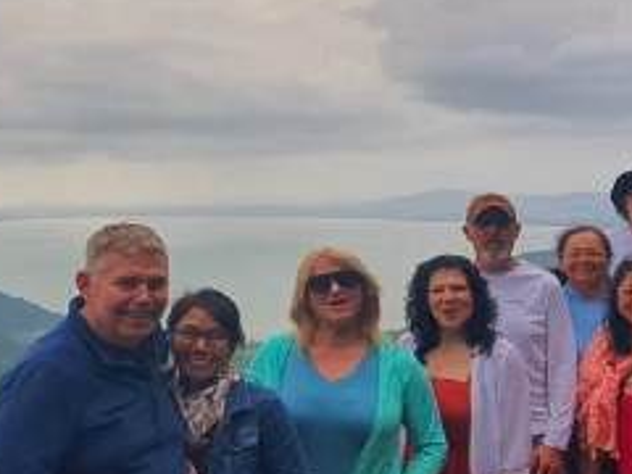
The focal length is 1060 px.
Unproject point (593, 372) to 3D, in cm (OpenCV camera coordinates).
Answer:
(82, 42, 363)

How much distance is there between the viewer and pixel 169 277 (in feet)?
6.95

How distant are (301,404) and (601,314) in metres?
1.50

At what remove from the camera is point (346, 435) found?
8.80 feet

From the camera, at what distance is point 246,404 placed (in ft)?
7.72

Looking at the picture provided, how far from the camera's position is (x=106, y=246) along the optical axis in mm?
2041

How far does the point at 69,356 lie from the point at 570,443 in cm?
207

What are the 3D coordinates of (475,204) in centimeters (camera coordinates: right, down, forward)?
(45, -10, 345)

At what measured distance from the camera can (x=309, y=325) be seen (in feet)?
9.00

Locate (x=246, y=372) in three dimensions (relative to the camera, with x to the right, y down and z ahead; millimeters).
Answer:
(-189, 349, 2763)

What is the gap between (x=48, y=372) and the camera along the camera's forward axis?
197 cm

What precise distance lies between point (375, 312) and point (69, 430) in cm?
100

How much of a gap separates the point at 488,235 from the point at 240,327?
1.21 metres

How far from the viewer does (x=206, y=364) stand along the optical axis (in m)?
2.36

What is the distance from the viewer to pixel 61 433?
77.5 inches

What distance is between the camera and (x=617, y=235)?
4.35m
